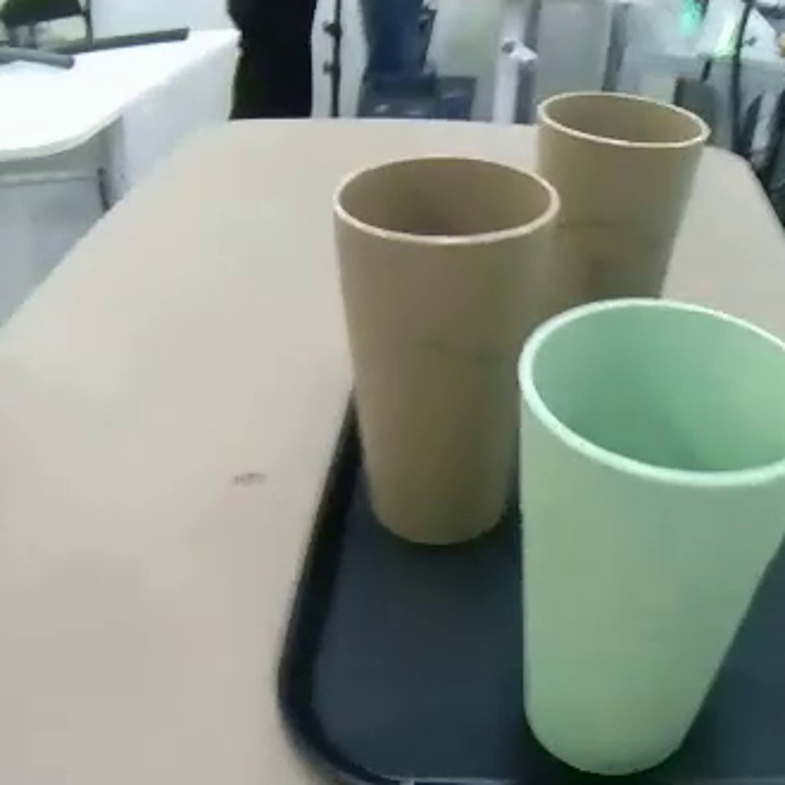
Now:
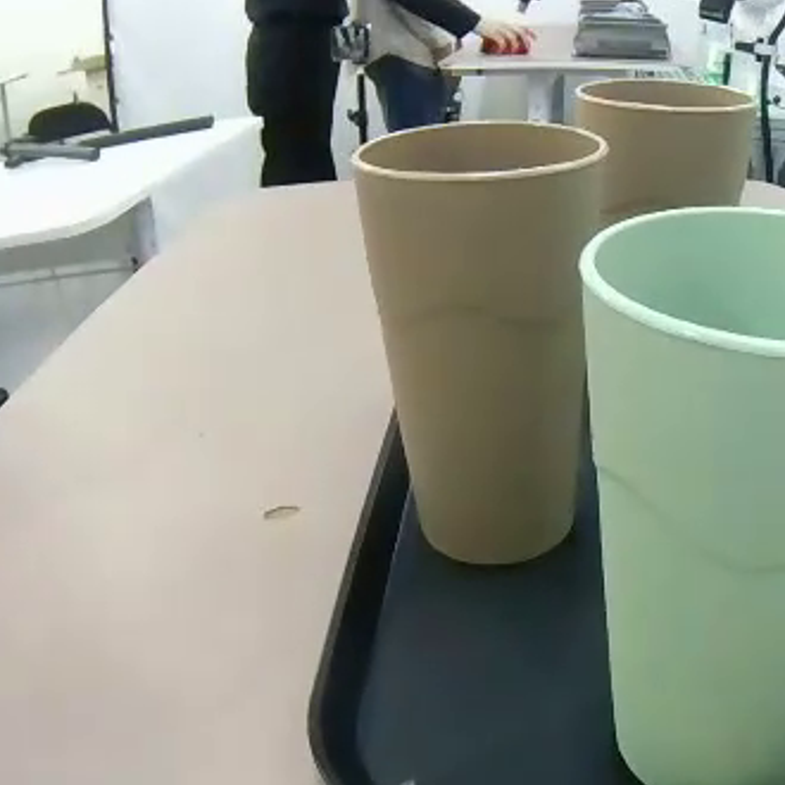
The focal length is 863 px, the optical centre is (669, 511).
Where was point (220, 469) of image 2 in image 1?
[193, 432]
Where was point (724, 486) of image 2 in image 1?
[616, 564]
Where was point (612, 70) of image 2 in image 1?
[589, 0]
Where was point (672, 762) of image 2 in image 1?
[573, 738]
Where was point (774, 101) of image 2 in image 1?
[749, 42]
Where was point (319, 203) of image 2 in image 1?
[290, 143]
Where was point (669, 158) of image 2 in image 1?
[618, 187]
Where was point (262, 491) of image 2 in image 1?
[233, 457]
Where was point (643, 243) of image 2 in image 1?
[575, 343]
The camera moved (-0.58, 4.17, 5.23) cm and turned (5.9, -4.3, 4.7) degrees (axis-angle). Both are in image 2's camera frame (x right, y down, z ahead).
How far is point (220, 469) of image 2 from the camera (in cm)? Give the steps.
In image 1: (193, 432)
Lens distortion: too large to triangulate
Depth by eye ≈ 38.3 cm
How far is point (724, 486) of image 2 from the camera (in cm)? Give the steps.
In image 1: (616, 564)
Lens distortion: small
With the camera's turn undone = (616, 564) rotated by (-5.9, 4.3, -4.7) degrees = (689, 655)
Parallax in y = 655 − 486 = 169 px
Pixels from centre = 655 − 511 = 144 px
Depth = (focal length × move down − pixels from centre × move ahead) ÷ parallax = (863 × 4.17 − 144 × 5.23) ÷ 169 = (3598.71 − 753.12) ÷ 169 = 2845.59 ÷ 169 = 16.8 cm
